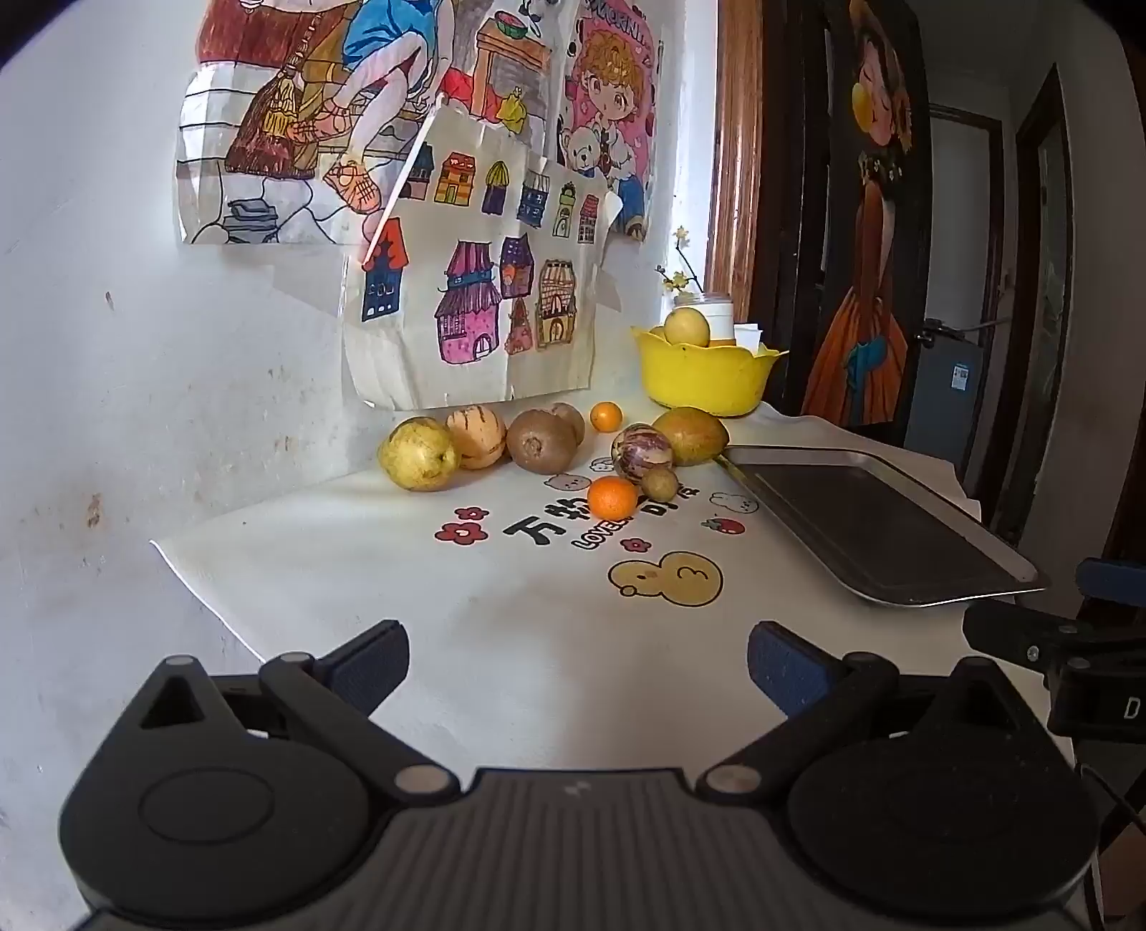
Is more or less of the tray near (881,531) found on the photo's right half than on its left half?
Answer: More
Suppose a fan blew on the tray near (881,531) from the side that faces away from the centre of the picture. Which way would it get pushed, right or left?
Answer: Left
